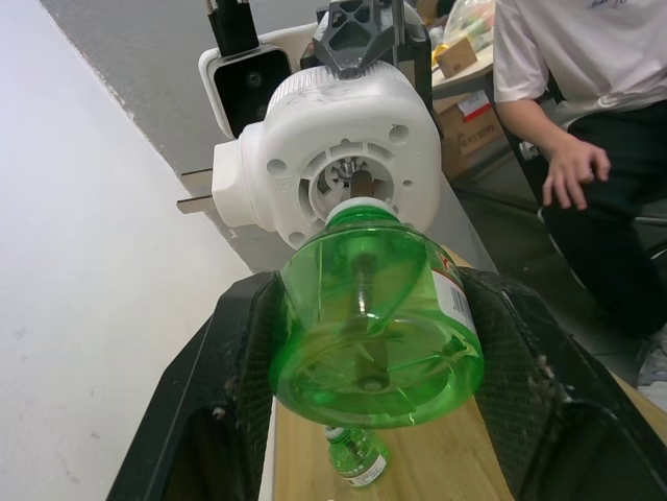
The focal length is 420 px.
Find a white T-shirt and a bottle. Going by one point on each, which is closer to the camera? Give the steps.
White T-shirt: pixel (602, 47), depth ≈ 84.5 cm
Bottle: pixel (378, 350), depth ≈ 7.7 cm
Compare the depths: 7.7 < 84.5
Closer: bottle
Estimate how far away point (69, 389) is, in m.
0.307
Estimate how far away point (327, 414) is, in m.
0.088
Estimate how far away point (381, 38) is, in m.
0.124
